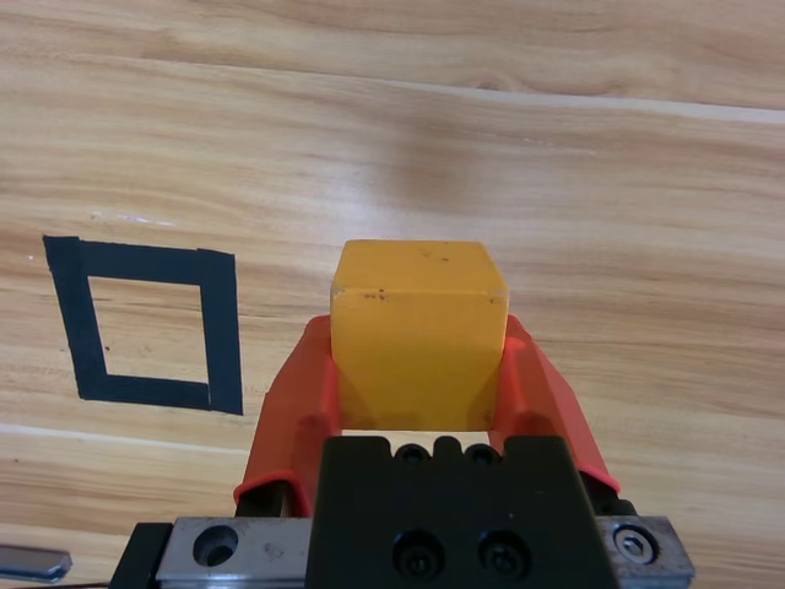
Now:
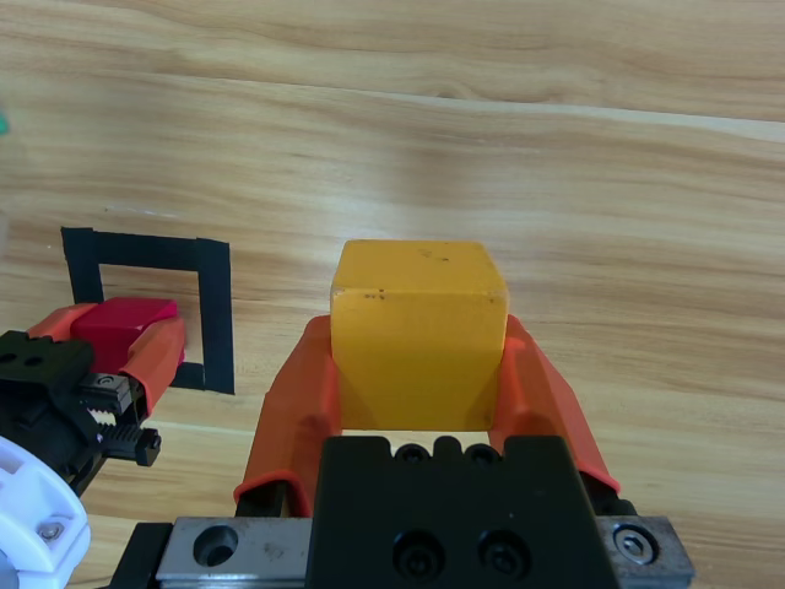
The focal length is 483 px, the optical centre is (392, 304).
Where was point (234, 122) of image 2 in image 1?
[238, 116]
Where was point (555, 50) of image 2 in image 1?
[620, 33]
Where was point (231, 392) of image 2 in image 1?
[239, 412]
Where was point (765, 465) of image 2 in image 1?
out of view
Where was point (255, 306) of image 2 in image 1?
[265, 322]
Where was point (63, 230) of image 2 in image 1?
[45, 238]
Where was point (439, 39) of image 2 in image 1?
[482, 19]
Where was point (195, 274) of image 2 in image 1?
[197, 288]
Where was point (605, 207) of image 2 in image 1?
[665, 217]
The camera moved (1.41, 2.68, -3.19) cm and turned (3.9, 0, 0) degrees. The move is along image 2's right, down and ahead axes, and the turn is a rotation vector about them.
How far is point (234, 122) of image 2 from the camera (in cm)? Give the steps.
In image 1: (238, 116)
Lens distortion: small
With the camera's turn undone = (238, 116) rotated by (-3.9, 0, 0) degrees = (242, 153)
Parallax in y = 153 − 122 = 31 px
Pixels from centre = 153 − 304 = -151 px
Depth = (focal length × move down − pixels from centre × move ahead) / parallax = (483 × 2.68 − (-151) × (-3.19)) / 31 = (1294.44 − 481.69) / 31 = 812.75 / 31 = 26.2 cm
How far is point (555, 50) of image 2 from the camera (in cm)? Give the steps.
In image 1: (620, 33)
Lens distortion: small
With the camera's turn undone = (620, 33) rotated by (-3.9, 0, 0) degrees = (612, 75)
Parallax in x = 612 − 555 = 57 px
Pixels from centre = 612 − 392 = 220 px
Depth = (focal length × move right − pixels from centre × move ahead) / parallax = (483 × 1.41 − 220 × (-3.19)) / 57 = (681.03 − (-701.8)) / 57 = 1382.83 / 57 = 24.3 cm
